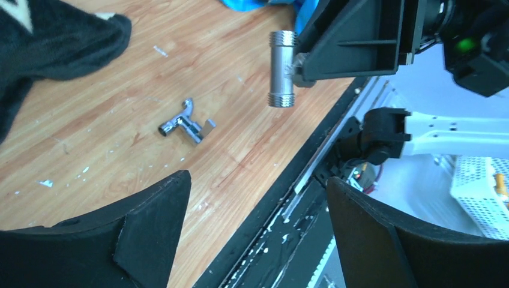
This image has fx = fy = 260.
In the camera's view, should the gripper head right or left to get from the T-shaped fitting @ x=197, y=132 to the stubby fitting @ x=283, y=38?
right
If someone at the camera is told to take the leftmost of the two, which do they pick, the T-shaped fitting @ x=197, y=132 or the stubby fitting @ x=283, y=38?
the T-shaped fitting
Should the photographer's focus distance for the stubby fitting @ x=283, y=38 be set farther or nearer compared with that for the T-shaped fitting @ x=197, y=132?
nearer
